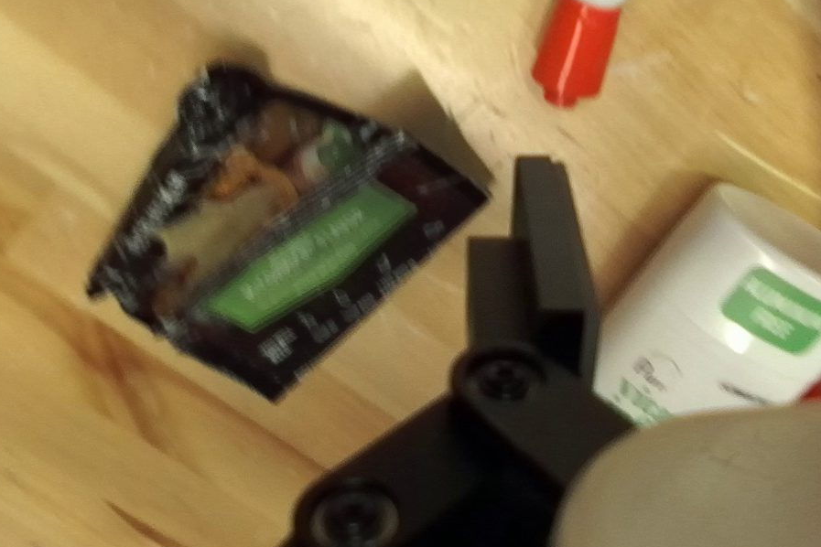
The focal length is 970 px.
Question: With the green label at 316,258 as the fixed target, is the red cap at 584,25 moved down or up in the image?
Answer: down

Question: In the photo, is the red cap at 584,25 right or left of the green label?
Answer: right

